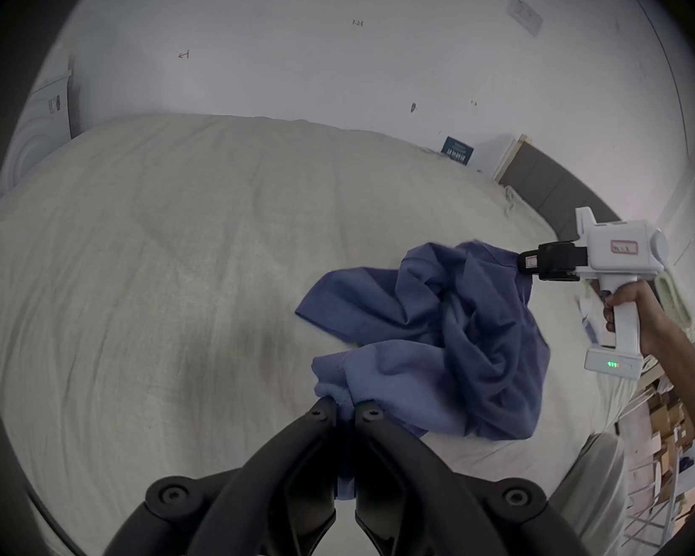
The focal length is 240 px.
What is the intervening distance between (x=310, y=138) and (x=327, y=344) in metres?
0.63

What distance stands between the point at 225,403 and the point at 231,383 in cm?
1.8

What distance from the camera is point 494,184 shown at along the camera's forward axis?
3.152 feet

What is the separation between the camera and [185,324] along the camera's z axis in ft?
0.61

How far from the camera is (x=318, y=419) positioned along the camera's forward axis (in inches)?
3.24

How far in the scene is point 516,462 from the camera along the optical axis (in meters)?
0.18

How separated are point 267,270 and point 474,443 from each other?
30.0cm

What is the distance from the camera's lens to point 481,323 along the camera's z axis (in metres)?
0.22

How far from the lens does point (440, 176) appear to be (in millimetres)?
702

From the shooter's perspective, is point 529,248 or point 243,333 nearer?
point 243,333

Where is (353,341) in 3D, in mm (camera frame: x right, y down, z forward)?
(6, 63, 230)

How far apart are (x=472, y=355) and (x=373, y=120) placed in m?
1.03

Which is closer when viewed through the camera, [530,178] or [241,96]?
[241,96]

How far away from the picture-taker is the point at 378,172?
1.808ft

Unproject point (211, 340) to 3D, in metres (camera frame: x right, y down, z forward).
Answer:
(-0.122, 0.054, 0.188)

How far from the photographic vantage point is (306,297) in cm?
24.3

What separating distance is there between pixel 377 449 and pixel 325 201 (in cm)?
37.0

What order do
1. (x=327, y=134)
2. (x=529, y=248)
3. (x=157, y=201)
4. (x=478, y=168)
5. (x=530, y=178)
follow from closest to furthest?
(x=157, y=201), (x=529, y=248), (x=327, y=134), (x=530, y=178), (x=478, y=168)

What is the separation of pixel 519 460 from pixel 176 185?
0.64 metres

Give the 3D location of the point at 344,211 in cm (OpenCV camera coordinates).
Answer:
(-0.5, -10.7, 37.7)

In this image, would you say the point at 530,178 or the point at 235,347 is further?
the point at 530,178

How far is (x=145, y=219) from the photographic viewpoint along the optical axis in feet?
0.81

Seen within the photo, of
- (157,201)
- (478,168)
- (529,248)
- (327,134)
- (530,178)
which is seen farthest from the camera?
(478,168)
